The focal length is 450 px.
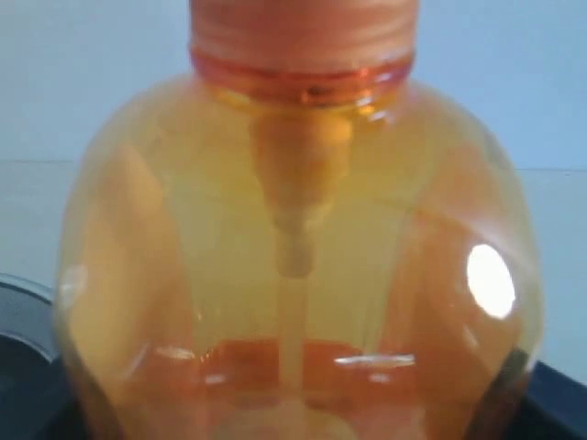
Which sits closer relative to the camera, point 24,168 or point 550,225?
point 550,225

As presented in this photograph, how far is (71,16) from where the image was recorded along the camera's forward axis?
40.1 centimetres

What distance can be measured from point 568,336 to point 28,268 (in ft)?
1.321

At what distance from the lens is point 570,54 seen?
411 mm

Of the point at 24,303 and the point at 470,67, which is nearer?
the point at 24,303

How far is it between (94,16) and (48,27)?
0.045m

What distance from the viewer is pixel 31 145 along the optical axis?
482mm

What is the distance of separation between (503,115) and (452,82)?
0.220 ft

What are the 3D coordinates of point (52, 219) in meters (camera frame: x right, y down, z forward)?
(-0.218, 0.018, 0.415)

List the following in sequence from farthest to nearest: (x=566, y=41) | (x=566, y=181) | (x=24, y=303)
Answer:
(x=566, y=181), (x=566, y=41), (x=24, y=303)

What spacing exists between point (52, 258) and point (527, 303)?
37.1 cm

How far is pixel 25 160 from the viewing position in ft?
1.628

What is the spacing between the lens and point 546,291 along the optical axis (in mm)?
346

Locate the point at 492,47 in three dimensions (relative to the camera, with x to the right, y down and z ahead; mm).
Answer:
(180, -137, 409)

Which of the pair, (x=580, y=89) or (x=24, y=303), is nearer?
(x=24, y=303)

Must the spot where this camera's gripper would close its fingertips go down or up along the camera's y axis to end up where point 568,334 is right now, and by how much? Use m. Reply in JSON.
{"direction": "down", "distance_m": 0.060}

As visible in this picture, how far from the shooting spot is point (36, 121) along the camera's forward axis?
46.4cm

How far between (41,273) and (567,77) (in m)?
0.488

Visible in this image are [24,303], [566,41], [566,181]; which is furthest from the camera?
[566,181]

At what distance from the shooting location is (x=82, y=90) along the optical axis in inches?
17.46

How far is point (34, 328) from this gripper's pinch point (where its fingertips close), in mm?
166

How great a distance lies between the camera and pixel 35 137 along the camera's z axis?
1.564 feet

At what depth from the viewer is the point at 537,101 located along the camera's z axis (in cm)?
44.0

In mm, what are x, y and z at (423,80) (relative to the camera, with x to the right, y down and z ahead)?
(124, -114, 429)

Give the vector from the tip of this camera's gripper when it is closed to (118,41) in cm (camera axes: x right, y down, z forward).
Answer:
(-15.7, -17.6, 29.4)

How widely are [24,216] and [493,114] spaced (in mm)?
457

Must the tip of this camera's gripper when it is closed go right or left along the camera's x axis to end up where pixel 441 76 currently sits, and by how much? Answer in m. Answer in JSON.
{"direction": "right", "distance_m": 0.141}
